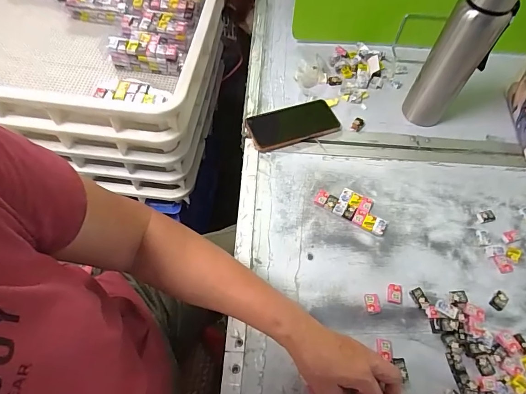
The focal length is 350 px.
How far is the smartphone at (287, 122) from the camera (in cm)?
64.7
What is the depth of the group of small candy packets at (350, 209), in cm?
56.8
